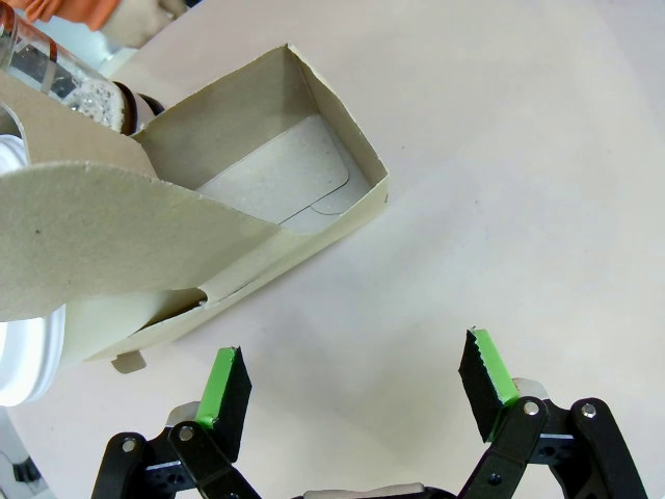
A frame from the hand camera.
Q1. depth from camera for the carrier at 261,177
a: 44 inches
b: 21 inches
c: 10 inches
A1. c

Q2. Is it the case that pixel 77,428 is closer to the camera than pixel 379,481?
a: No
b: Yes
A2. a

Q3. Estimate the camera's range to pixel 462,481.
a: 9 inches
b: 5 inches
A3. a

